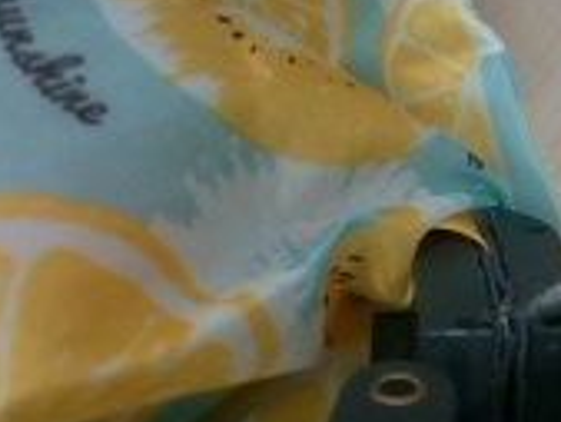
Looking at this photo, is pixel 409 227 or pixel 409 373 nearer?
pixel 409 373

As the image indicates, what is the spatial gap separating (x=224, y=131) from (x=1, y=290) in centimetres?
3.3

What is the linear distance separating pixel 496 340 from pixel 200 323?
0.04m

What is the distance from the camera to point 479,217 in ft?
0.35

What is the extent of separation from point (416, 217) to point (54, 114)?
0.162 ft

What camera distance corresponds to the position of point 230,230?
99 mm

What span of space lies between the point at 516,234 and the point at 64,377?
0.06 metres

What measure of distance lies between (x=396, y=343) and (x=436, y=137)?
36mm

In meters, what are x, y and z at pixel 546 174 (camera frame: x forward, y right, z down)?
(0.106, 0.041, -0.006)

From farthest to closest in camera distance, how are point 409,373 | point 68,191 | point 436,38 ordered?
point 436,38 > point 68,191 > point 409,373

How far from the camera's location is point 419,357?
0.08 metres

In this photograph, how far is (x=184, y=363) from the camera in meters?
0.09

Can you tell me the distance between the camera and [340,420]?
6.8 cm

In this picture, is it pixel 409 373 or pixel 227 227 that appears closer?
pixel 409 373

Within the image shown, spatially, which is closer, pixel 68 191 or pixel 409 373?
pixel 409 373

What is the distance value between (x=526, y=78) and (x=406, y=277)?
0.07 metres

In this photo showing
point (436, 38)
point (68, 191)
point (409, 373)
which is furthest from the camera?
point (436, 38)

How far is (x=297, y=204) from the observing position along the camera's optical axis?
10.4cm

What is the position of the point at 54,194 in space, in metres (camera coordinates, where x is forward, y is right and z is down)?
(0.095, -0.027, -0.002)

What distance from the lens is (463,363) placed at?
7.7cm

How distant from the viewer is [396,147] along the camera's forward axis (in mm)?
108

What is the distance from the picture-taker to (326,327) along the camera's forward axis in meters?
0.10

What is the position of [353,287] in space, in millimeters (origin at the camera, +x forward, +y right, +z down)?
(103, 11, 11)
